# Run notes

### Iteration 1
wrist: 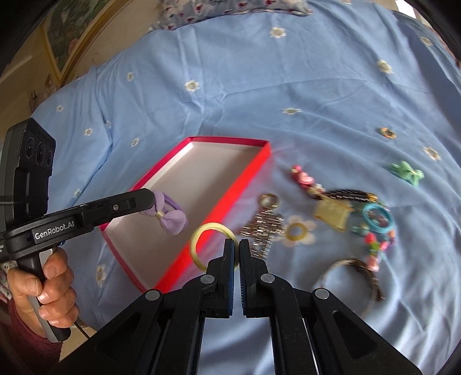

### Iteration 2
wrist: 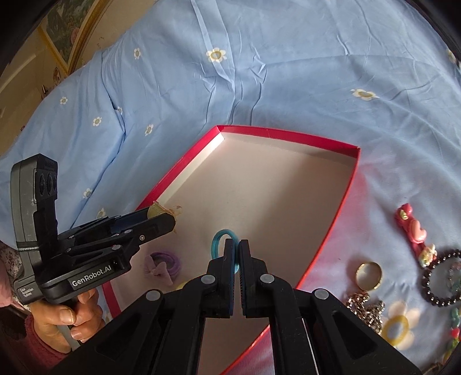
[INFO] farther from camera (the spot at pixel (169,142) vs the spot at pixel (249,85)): the spot at pixel (169,142)
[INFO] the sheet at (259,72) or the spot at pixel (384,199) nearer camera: the spot at pixel (384,199)
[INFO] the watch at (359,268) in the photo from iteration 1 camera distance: 0.127 m
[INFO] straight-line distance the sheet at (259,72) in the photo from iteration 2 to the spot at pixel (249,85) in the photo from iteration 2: 0.037 m
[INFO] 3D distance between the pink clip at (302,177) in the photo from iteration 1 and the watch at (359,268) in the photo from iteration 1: 0.139 m
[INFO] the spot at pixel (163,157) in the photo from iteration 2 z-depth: 0.354 m
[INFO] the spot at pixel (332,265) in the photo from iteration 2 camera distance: 0.115 m
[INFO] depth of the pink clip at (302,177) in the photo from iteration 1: 0.225 m
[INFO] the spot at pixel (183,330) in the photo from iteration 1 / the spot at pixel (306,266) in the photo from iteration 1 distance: 0.141 m
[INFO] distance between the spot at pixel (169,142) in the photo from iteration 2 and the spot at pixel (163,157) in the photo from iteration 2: 0.064 m
